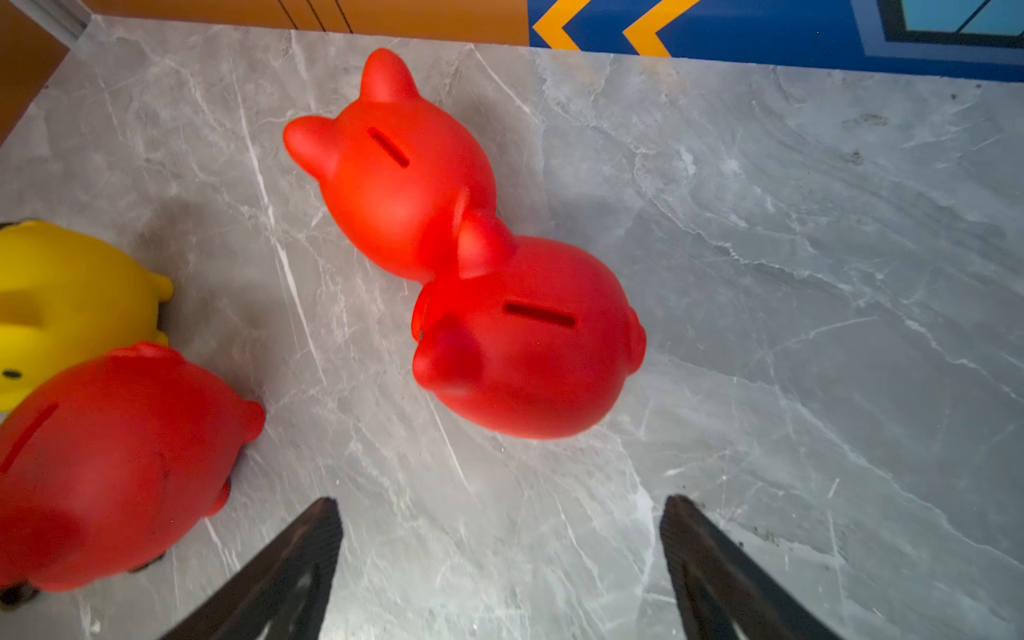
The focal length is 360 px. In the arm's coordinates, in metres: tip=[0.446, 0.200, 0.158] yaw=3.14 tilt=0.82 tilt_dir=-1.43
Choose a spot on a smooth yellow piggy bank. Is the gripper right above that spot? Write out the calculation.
Smooth yellow piggy bank: at (80, 298)
Spot straight below the gripper: (535, 478)
Error right in the image ≈ -0.291 m
Error up in the image ≈ 0.101 m
Image right, in the arm's axes = (cos(yaw), sin(yaw)) = (cos(3.14), sin(3.14)) = (-1.000, 0.002)
Image up, in the arm's axes = (-sin(yaw), cos(yaw)) = (-0.002, -1.000)
Move = error right * image right + error up * image up = -0.291 * (-1.000, 0.002) + 0.101 * (-0.002, -1.000) = (0.291, -0.102) m
Target = tip + move = (0.446, 0.200) + (0.291, -0.102) = (0.737, 0.098) m
Distance to move = sqrt(0.291^2 + (-0.102)^2) = 0.308 m
Lined up (within 0.02 m)? 0.308 >= 0.02, so no
